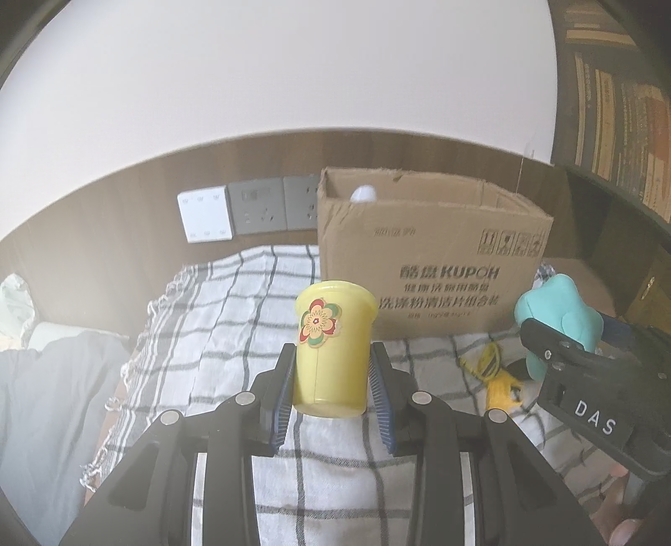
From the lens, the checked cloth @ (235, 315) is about 29.5 cm away.
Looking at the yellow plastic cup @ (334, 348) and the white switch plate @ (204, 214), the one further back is the white switch plate.
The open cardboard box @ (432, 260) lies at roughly 20.8 cm from the camera.
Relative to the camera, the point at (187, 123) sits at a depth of 31.4 cm.
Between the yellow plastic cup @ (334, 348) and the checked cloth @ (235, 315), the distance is 22.7 cm.
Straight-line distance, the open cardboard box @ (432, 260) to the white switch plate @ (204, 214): 33.7 cm.
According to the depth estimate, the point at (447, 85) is 29.7 cm from the camera.
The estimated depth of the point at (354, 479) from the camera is 15.5 cm.
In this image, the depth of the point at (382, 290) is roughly 22.6 cm.
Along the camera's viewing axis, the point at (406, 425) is 6.8 cm out.
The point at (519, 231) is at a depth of 18.7 cm.
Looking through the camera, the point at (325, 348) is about 10.1 cm away.
